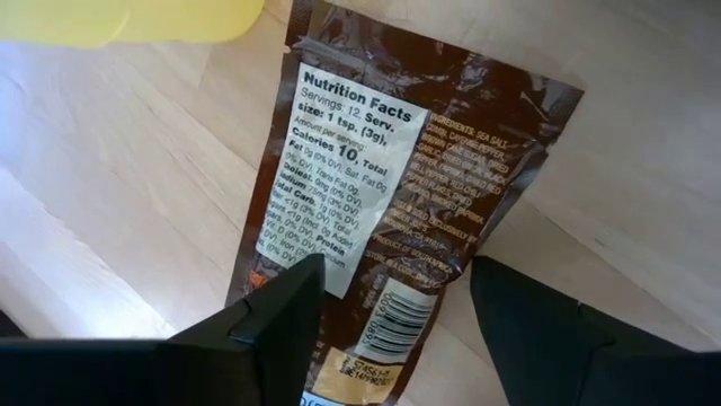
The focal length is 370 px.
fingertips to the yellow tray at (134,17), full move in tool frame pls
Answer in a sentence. The TCP reaches the yellow tray at (134,17) after a tool-frame translation of 62mm left, 68mm up and 5mm back.
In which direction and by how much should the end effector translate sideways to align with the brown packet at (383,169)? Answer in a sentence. Seen from the wrist camera, the brown packet at (383,169) is offset from the fingertips by 5mm left.
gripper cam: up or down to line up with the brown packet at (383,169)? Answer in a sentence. In the wrist camera frame, the gripper points at the brown packet at (383,169) by going up.
